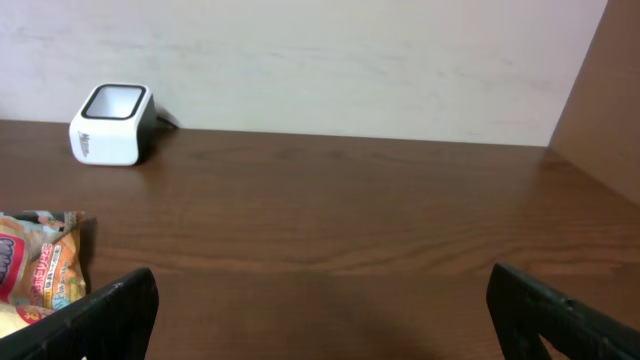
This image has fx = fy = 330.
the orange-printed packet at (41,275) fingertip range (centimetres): 27.5
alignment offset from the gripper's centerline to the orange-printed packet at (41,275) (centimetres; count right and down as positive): [-22.0, 10.5]
